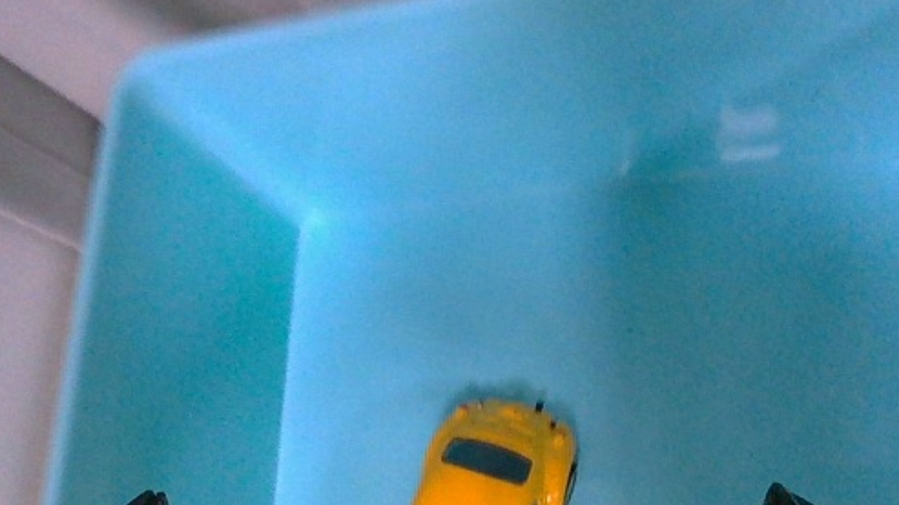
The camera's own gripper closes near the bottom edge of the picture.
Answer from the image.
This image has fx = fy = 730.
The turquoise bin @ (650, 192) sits 7.4 inches from the gripper's fingertips.
